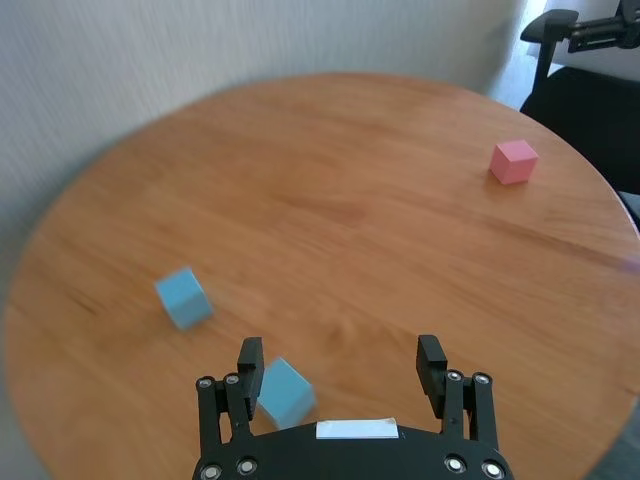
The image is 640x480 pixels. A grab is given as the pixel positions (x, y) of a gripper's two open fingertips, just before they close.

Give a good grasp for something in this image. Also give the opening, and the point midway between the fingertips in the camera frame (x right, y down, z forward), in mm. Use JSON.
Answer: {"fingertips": [[158, 320], [216, 288]], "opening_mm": 52, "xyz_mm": [-106, 50, 325]}

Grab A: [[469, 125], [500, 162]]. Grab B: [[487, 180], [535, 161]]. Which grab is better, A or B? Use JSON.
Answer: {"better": "B", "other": "finger_hits_object"}

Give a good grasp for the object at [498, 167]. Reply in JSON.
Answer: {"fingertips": [[478, 176], [542, 162]]}

